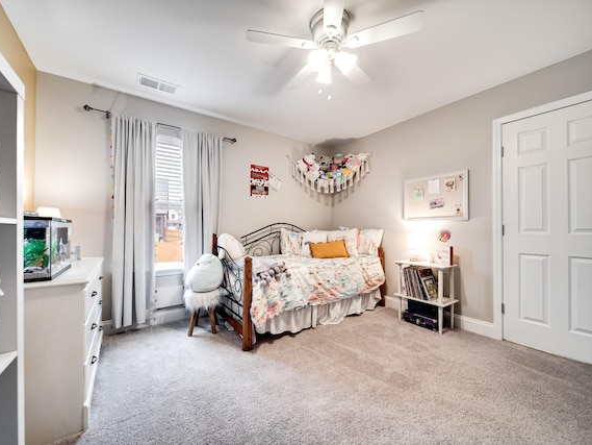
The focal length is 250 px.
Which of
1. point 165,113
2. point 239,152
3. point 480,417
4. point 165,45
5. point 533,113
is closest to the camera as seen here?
point 480,417

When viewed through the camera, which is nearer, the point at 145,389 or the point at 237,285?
the point at 145,389

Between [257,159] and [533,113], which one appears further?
[257,159]

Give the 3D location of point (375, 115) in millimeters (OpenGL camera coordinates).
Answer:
(985, 1354, -3219)

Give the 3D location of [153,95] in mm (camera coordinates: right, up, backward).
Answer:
(-1551, 1373, -2640)

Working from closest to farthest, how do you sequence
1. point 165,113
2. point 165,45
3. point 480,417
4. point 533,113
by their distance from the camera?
point 480,417 < point 165,45 < point 533,113 < point 165,113

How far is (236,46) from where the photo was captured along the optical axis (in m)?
1.95

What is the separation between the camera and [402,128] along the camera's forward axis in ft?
11.2

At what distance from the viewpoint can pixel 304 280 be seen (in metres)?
2.56

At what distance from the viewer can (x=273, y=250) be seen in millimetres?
3727

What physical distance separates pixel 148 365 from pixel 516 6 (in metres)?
3.62

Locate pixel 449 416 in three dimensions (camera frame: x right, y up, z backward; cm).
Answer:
(90, -114, -152)

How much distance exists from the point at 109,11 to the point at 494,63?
3000mm

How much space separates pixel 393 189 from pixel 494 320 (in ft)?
5.97

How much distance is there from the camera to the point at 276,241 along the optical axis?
3.77 m

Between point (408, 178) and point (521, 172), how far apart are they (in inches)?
43.3

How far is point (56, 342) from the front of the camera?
1.21m

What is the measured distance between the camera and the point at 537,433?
1426 mm

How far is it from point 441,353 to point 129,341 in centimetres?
285

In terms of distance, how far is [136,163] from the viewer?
2542 millimetres

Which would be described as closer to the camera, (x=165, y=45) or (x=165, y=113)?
(x=165, y=45)

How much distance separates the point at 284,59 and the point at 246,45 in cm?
34

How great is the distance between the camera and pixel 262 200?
11.9 feet
